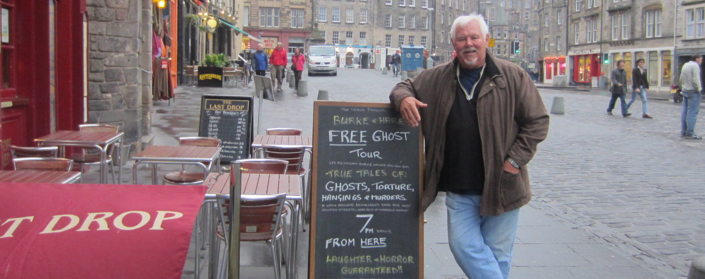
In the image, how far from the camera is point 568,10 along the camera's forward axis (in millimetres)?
58750

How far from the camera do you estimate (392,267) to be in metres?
4.00

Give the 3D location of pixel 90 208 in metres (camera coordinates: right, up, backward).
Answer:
(-0.91, -0.24, -2.35)

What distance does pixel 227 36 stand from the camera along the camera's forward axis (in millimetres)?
38500

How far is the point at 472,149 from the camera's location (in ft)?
11.4

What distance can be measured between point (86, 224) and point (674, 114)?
65.1ft

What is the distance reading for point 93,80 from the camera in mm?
8992

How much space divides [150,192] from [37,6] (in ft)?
18.6

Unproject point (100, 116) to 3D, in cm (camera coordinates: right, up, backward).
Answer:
(-339, 31, -911)

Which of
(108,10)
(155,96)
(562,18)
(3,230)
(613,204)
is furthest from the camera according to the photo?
(562,18)

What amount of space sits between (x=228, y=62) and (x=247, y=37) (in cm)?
2622

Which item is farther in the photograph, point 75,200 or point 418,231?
point 418,231

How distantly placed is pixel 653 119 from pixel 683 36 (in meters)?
27.8

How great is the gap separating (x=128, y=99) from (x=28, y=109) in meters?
2.09

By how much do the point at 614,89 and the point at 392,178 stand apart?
15821mm

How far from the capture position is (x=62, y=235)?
2.21m

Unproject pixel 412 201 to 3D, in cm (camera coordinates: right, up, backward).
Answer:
(35, -36, -396)

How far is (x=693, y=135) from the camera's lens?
13.2 metres

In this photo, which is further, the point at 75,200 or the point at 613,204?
the point at 613,204

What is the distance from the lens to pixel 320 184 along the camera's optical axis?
3.93m

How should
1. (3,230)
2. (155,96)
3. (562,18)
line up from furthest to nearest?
(562,18) > (155,96) > (3,230)

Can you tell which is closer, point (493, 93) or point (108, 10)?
point (493, 93)

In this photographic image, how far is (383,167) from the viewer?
13.0ft
